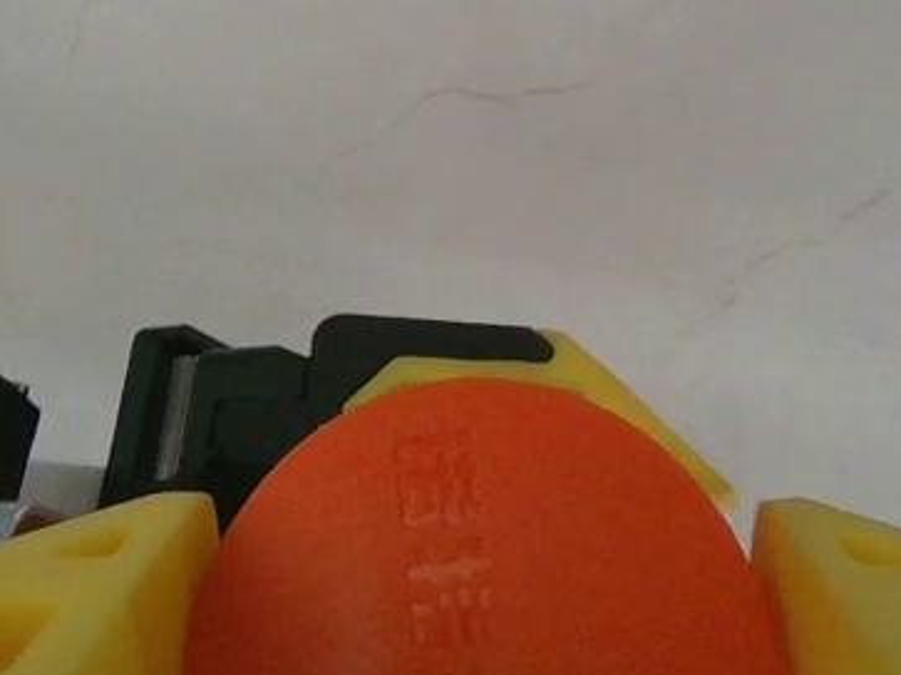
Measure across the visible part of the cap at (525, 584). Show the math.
True size: about 4.7 cm
Opposite edges: (204, 584), (760, 584)
Size in the image = 760 - 204 = 556 px
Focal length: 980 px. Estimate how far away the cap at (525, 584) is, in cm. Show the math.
Depth = focal length * true size / size in the image = 980 * 4.7 / 556 = 8.3 cm
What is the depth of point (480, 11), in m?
0.436
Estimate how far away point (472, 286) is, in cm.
40.5
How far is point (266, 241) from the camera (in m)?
0.449
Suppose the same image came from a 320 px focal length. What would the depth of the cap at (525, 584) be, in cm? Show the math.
Depth = focal length * true size / size in the image = 320 * 4.7 / 556 = 2.7 cm
